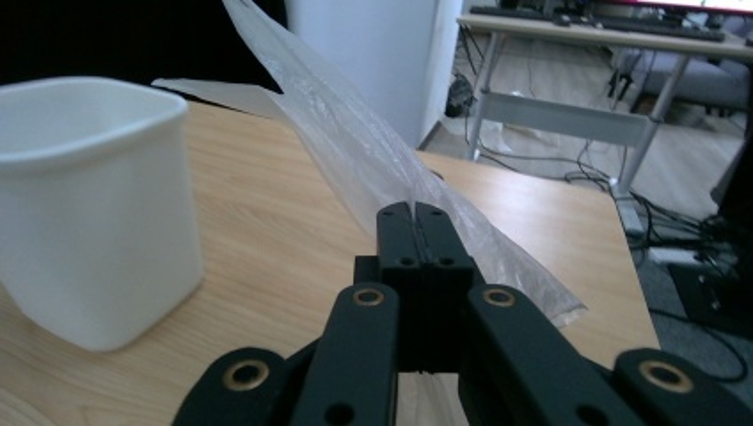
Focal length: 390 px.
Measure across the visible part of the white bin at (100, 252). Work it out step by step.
Physical span ≈ 19.6 cm
Edges: (101, 78), (101, 350)
Span in pixels = 350 − 78 = 272 px
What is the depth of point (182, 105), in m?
0.253
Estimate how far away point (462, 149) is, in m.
2.153
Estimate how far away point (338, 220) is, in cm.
43.1
